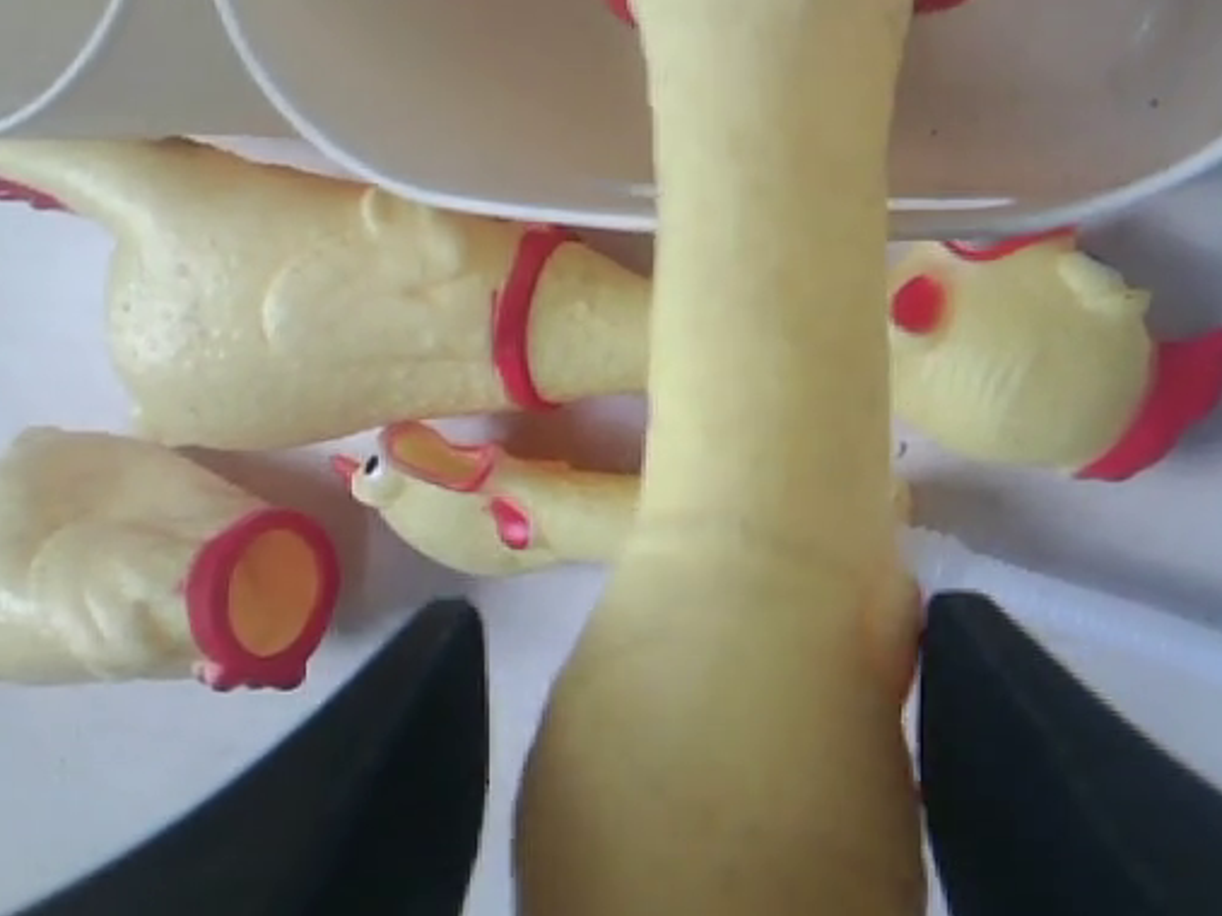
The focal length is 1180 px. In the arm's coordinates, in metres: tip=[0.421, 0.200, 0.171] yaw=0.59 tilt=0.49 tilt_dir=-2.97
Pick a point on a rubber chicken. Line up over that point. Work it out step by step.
Rubber chicken: pixel (1030, 365)
Spot straight below the gripper: (696, 678)
Offset right in the image ≈ 0.006 m
Offset up in the image ≈ 0.011 m
Image right, in the arm's axes = (cos(yaw), sin(yaw)) = (cos(0.59), sin(0.59)) = (0.831, 0.556)
Image up, in the arm's axes = (-sin(yaw), cos(yaw)) = (-0.556, 0.831)
Move = offset right × image right + offset up × image up = 0.006 × (0.831, 0.556) + 0.011 × (-0.556, 0.831) = (-0.001, 0.012) m
New position = tip + move = (0.421, 0.200) + (-0.001, 0.012) = (0.420, 0.212) m
Length of the move = √((-0.001)² + 0.012²) = 0.012 m
Already lined up (within 0.02 m)? 0.012 < 0.02, so yes
